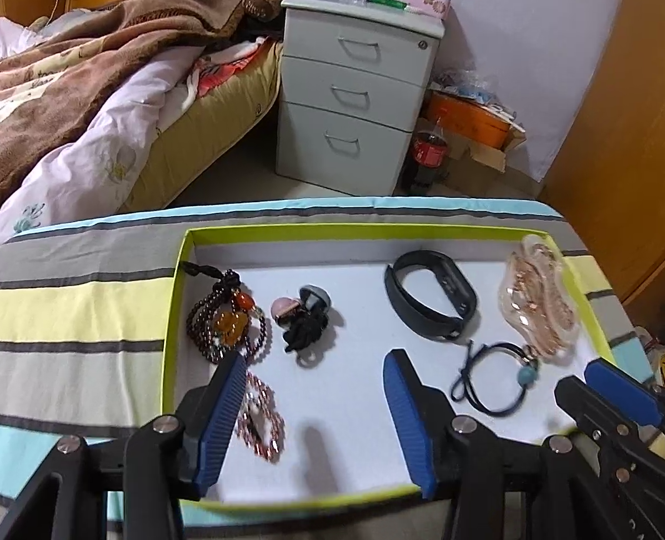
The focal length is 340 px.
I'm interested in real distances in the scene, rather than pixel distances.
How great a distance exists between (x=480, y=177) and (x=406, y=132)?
0.392 meters

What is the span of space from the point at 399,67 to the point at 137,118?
600 mm

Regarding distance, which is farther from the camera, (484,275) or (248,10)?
(248,10)

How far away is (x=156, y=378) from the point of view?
0.515 ft

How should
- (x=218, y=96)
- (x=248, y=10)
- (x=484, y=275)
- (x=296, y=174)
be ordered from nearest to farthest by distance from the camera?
(x=484, y=275) → (x=218, y=96) → (x=248, y=10) → (x=296, y=174)

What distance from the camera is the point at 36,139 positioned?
367mm

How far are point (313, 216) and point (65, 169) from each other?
1.131 feet

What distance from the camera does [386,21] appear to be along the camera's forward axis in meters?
0.627

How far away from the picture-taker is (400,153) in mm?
893

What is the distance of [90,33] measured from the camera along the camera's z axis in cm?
64.7

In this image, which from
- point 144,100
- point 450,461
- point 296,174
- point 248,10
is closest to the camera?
point 450,461

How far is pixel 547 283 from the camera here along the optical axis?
201 mm

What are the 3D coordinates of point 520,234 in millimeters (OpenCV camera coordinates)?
(148, -27, 238)

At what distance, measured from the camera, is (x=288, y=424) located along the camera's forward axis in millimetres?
155

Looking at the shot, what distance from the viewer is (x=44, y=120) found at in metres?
0.406

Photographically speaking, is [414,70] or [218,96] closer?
[218,96]

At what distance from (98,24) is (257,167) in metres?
0.737

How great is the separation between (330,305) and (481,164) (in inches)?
40.95

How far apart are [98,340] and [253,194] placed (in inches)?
34.25

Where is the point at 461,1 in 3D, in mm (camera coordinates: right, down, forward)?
(456, -907, 835)

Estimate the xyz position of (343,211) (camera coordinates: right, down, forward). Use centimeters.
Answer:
(0.9, -4.4, 25.6)

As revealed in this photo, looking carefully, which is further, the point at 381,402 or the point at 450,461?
the point at 381,402

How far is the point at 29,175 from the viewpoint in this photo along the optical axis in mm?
301
